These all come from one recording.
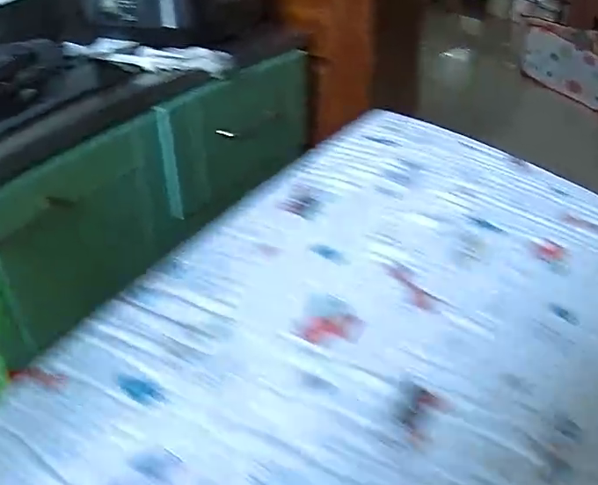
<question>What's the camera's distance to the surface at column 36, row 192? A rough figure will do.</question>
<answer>66 cm</answer>
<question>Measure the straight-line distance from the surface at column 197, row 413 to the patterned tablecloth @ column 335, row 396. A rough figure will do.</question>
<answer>8 cm</answer>
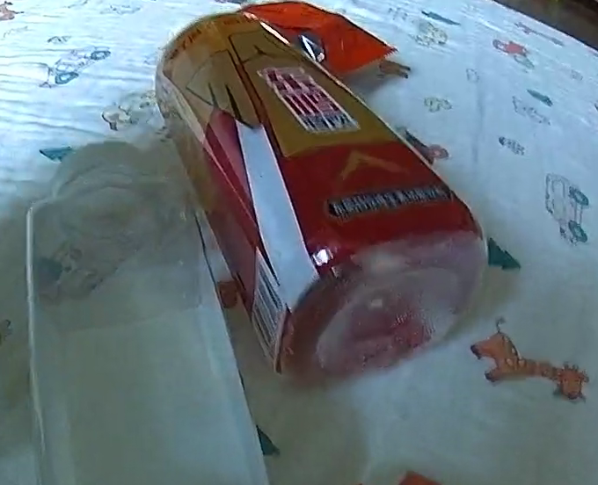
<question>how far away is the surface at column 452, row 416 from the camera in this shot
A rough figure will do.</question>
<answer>17 cm</answer>
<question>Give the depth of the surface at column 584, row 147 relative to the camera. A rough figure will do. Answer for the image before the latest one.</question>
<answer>272 cm</answer>
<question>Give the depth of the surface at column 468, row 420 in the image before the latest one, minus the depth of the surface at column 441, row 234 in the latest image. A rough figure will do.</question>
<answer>15 cm</answer>
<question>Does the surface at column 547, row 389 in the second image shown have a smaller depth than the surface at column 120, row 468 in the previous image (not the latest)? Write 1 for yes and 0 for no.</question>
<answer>1</answer>
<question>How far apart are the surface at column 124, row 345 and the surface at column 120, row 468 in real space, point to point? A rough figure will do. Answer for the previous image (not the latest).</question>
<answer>9 cm</answer>
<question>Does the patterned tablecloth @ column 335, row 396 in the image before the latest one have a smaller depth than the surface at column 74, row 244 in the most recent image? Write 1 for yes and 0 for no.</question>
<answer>0</answer>
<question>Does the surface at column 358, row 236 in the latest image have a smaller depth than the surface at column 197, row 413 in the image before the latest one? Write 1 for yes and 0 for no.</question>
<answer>1</answer>
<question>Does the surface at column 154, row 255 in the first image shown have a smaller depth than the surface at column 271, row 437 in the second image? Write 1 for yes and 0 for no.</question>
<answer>0</answer>
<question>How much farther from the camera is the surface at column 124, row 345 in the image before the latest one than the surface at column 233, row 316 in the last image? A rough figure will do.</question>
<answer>13 cm</answer>
